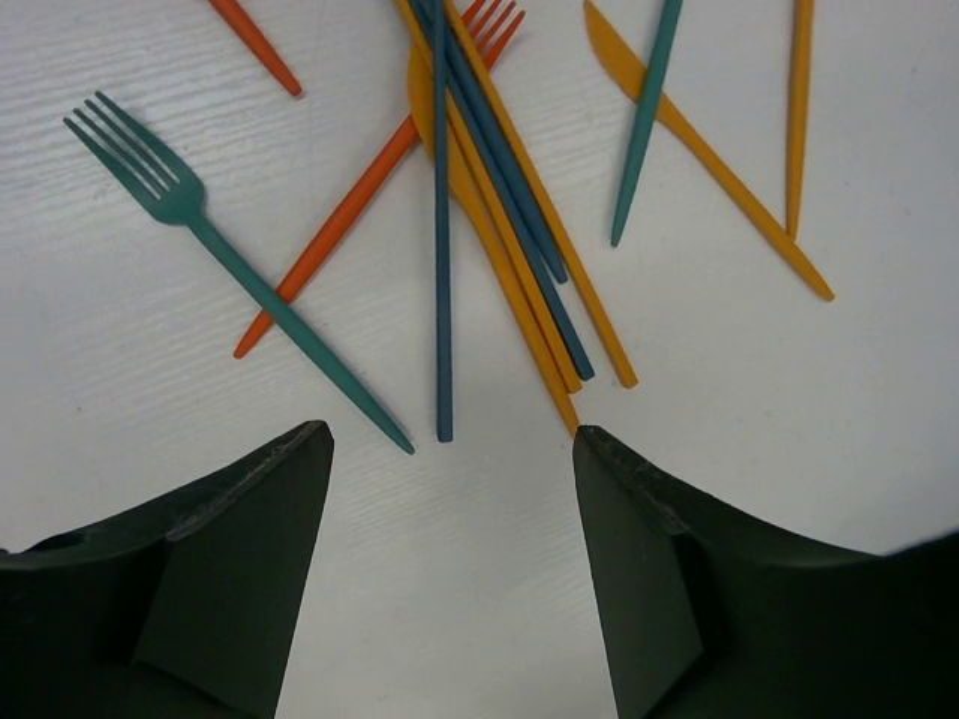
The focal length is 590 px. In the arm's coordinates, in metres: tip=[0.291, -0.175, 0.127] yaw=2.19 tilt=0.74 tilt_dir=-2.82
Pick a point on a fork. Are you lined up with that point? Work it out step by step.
Fork: at (189, 202)
Where the gripper would land if it went straight down: (394, 363)
Offset right in the image ~ -0.078 m
Offset up in the image ~ 0.066 m
Image right, in the arm's axes = (cos(yaw), sin(yaw)) = (cos(2.19), sin(2.19)) = (-0.580, 0.814)
Image up, in the arm's axes = (-sin(yaw), cos(yaw)) = (-0.814, -0.580)
Move = offset right * image right + offset up * image up = -0.078 * (-0.580, 0.814) + 0.066 * (-0.814, -0.580) = (-0.008, -0.102) m
Target = tip + move = (0.291, -0.175) + (-0.008, -0.102) = (0.283, -0.277) m
Distance to move = sqrt((-0.008)**2 + (-0.102)**2) = 0.102 m
Lined up (within 0.02 m)? 0.102 >= 0.02, so no
